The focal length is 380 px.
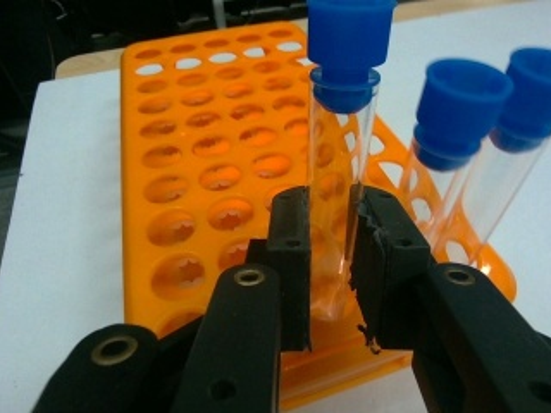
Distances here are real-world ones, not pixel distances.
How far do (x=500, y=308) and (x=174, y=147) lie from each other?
152mm

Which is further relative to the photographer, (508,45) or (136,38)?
(136,38)

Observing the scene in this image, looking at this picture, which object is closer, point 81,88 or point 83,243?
point 83,243

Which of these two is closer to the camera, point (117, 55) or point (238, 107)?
point (238, 107)

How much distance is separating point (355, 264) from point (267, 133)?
11.0 centimetres

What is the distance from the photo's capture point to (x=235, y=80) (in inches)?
8.65

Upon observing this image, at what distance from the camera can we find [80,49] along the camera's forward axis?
5.087ft

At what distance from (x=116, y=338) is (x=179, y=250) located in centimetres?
7.4

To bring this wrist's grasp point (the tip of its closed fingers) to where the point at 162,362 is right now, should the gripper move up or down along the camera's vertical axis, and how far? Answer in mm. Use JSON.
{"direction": "down", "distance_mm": 18}

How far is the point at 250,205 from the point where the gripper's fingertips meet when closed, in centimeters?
4.6

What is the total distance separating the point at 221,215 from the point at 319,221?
7.3 centimetres

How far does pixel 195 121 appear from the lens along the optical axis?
7.75 inches

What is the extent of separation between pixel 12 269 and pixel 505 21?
1.567 ft

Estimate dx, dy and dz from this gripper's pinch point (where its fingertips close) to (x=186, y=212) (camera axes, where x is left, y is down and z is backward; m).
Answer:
(0.051, -0.005, -0.036)

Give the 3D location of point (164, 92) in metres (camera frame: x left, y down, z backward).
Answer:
(0.062, -0.064, -0.214)

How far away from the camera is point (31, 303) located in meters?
0.181

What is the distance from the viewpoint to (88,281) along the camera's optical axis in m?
0.188

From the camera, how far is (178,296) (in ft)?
0.405

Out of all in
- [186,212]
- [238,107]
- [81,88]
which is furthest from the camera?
[81,88]

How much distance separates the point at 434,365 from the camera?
6.9 centimetres

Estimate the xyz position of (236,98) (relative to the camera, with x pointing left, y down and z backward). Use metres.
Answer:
(0.021, -0.060, -0.212)

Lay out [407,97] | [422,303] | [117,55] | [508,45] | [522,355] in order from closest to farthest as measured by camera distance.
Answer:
[522,355]
[422,303]
[407,97]
[508,45]
[117,55]

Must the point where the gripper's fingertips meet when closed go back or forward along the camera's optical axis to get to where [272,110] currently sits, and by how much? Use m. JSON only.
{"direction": "forward", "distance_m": 0.082}

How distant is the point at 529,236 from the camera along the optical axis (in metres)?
0.189

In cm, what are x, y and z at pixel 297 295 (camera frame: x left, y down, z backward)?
(-0.5, 1.9, -8.0)

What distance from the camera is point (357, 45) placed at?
2.35 inches

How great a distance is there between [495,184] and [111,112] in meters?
0.275
